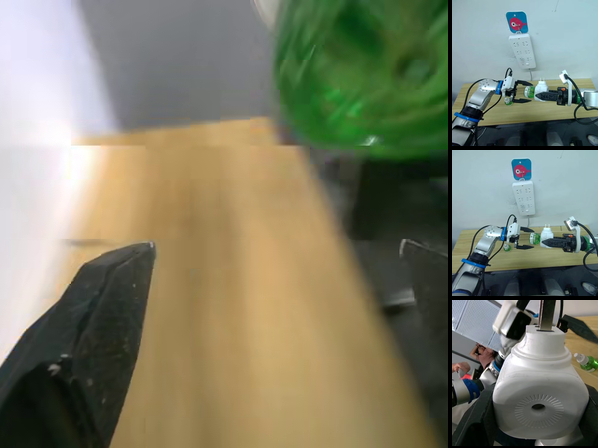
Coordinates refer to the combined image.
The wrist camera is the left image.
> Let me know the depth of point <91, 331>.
65 millimetres
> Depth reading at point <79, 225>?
439 millimetres
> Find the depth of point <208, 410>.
262 millimetres
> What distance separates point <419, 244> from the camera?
92 millimetres
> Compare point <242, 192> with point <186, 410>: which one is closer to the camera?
point <186, 410>
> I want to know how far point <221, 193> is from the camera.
450 millimetres
